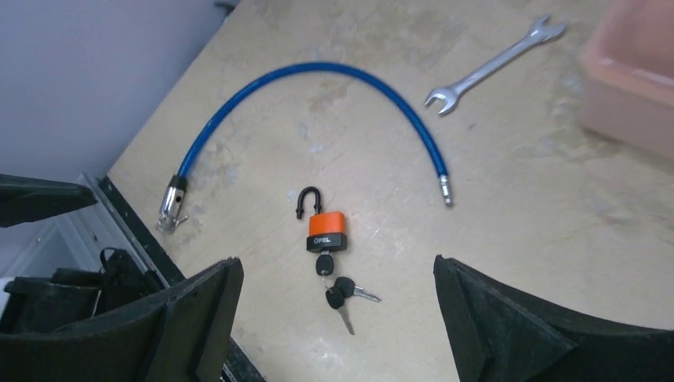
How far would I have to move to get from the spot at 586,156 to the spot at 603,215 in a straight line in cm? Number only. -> 6.0
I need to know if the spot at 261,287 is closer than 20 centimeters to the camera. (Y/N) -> N
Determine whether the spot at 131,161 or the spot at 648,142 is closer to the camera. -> spot at 648,142
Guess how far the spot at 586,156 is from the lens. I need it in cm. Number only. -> 33.6
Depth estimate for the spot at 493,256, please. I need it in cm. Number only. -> 33.9
